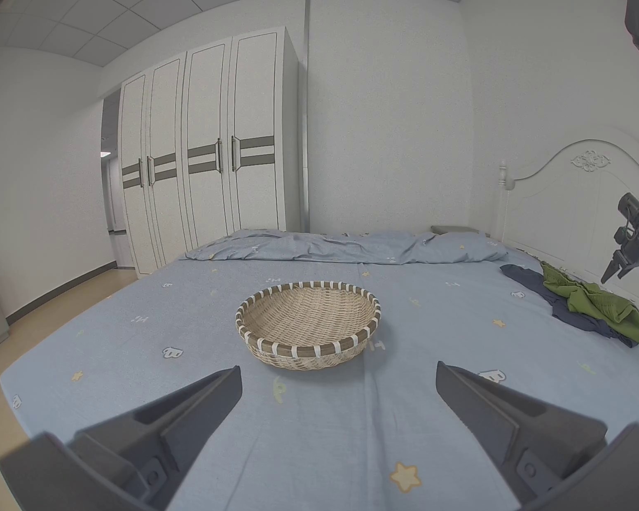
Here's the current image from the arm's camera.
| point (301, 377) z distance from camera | 320 mm |
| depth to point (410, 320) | 460 mm |
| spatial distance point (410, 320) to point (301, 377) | 284 mm |
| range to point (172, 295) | 626 mm |
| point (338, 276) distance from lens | 739 mm |
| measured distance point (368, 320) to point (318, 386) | 161 mm |
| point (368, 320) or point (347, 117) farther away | point (347, 117) |
